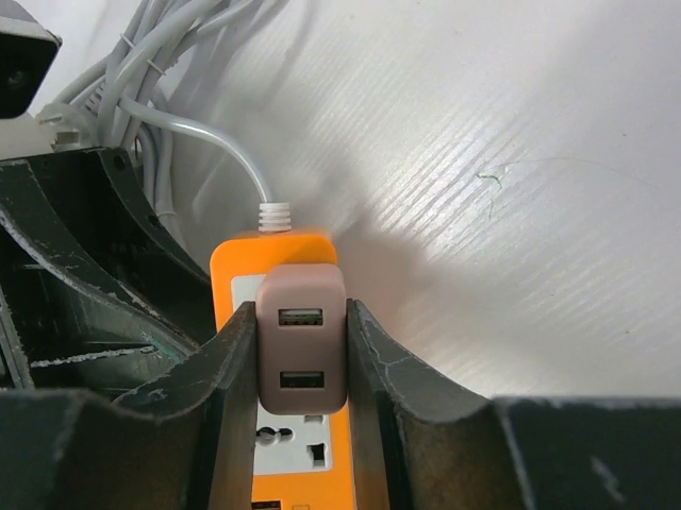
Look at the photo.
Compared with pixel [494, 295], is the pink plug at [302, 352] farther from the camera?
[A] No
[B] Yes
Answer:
A
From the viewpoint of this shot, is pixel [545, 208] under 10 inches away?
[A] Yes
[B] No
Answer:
A
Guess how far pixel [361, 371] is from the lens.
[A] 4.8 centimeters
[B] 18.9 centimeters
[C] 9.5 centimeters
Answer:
C
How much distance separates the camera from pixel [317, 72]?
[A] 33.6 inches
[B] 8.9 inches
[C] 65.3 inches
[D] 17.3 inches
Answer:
B
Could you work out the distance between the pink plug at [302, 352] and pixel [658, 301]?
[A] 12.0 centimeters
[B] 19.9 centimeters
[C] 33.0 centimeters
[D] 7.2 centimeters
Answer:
A
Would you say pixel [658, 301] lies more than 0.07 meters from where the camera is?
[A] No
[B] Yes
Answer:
B
